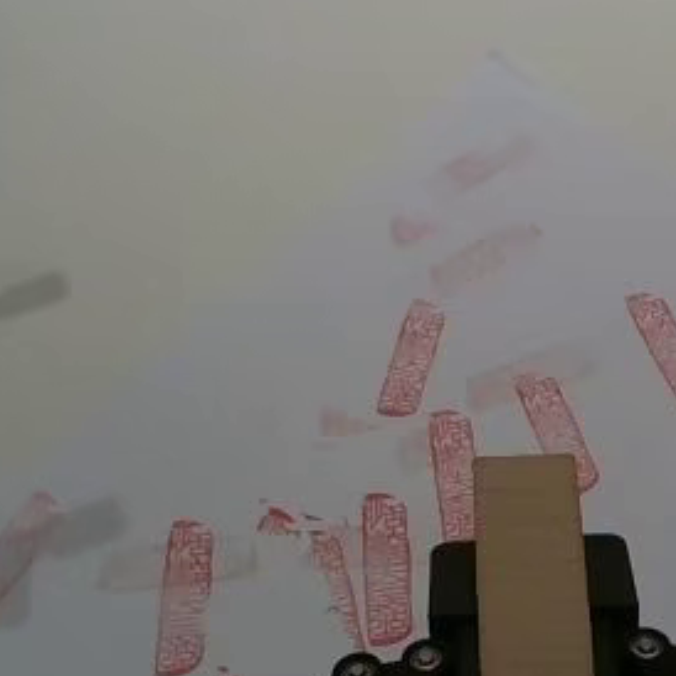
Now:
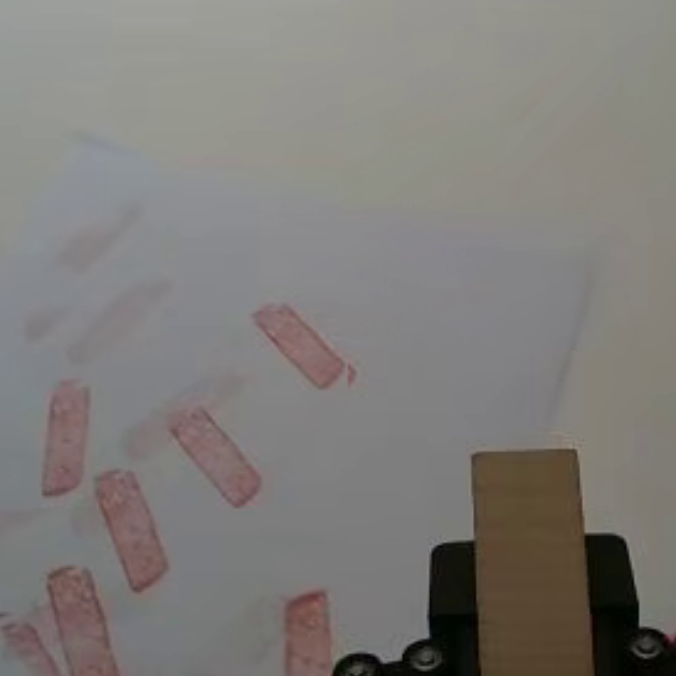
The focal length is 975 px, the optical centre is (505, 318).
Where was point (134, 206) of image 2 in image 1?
[529, 142]
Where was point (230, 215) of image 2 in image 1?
[625, 182]
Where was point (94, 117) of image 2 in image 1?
[508, 38]
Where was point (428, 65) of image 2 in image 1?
out of view
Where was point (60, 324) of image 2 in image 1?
[430, 242]
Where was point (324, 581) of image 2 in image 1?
hidden
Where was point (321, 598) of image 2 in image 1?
hidden
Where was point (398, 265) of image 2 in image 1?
out of view
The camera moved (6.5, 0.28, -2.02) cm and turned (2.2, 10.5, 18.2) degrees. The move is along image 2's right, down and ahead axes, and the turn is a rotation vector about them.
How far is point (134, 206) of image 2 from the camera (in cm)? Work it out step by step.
In image 1: (529, 142)
Lens distortion: small
Without the rotation = (529, 142) rotated by (-2.2, -10.5, -18.2) degrees = (301, 207)
Parallax in x = 301 − 134 = 167 px
Pixels from centre = 301 − 505 = -204 px
Depth = (focal length × move right − pixels from centre × move ahead) / parallax = (975 × 6.5 − (-204) × (-2.02)) / 167 = (6337.5 − 412.08) / 167 = 5925.42 / 167 = 35.5 cm
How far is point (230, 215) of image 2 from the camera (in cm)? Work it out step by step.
In image 1: (625, 182)
Lens distortion: small
Without the rotation = (625, 182) rotated by (-2.2, -10.5, -18.2) degrees = (406, 217)
Parallax in x = 406 − 230 = 176 px
Pixels from centre = 406 − 505 = -99 px
Depth = (focal length × move right − pixels from centre × move ahead) / parallax = (975 × 6.5 − (-99) × (-2.02)) / 176 = (6337.5 − 199.98) / 176 = 6137.52 / 176 = 34.9 cm
